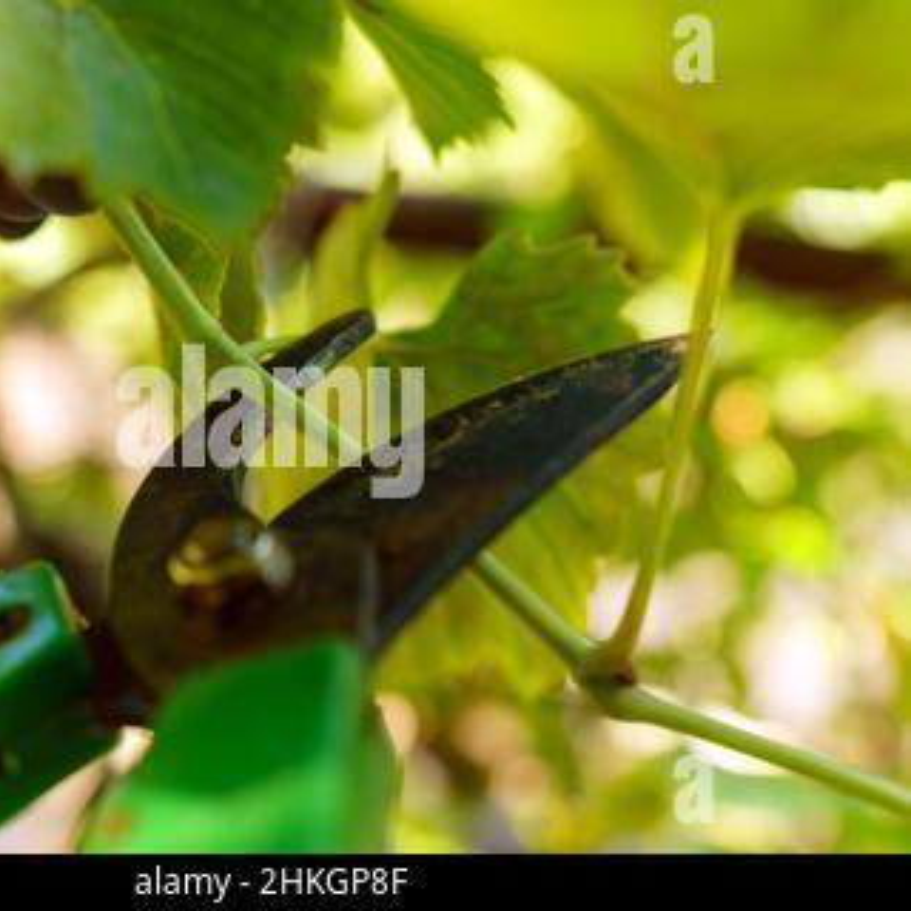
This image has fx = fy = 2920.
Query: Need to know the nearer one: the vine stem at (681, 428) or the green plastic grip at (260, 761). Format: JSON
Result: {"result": "green plastic grip"}
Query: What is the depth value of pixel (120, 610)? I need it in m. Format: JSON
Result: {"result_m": 0.329}
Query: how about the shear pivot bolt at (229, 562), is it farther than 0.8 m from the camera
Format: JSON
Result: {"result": false}
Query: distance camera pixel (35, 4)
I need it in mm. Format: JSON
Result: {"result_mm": 330}
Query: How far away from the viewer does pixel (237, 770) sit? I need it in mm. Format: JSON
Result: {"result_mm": 287}
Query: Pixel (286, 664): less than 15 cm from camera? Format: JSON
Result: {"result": false}
